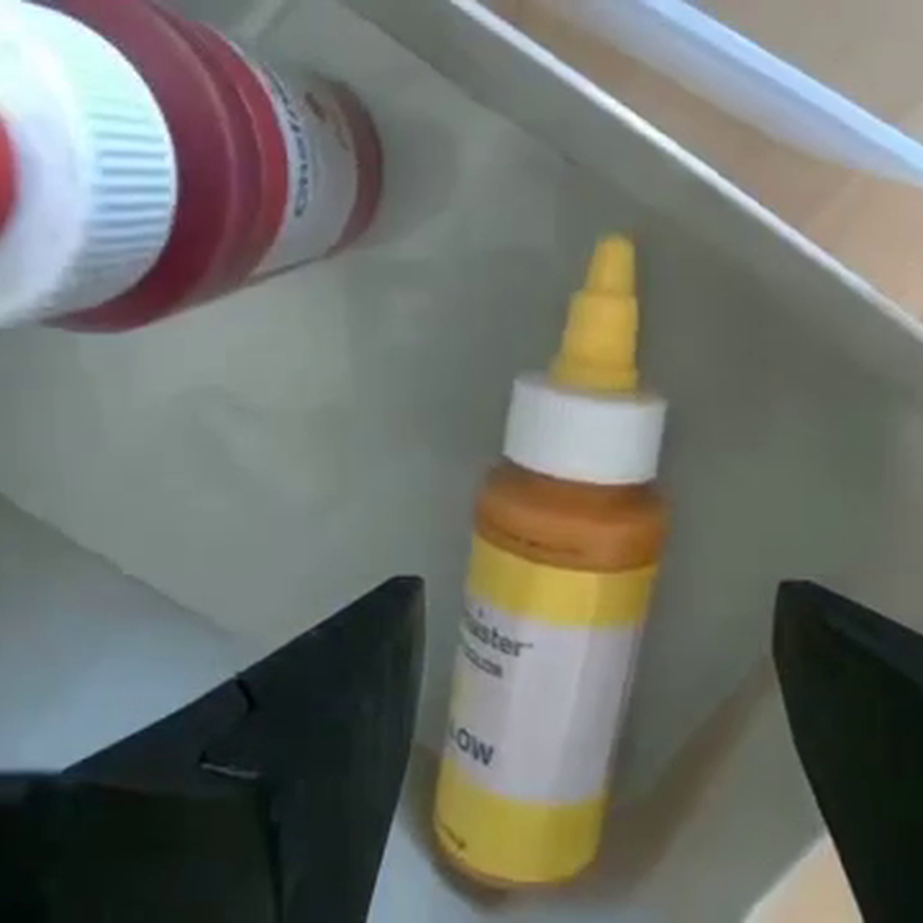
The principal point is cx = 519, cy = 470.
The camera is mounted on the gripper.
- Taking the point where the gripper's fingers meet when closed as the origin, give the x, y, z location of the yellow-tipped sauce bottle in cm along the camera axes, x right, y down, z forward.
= (-0.2, -1.1, 3.1)
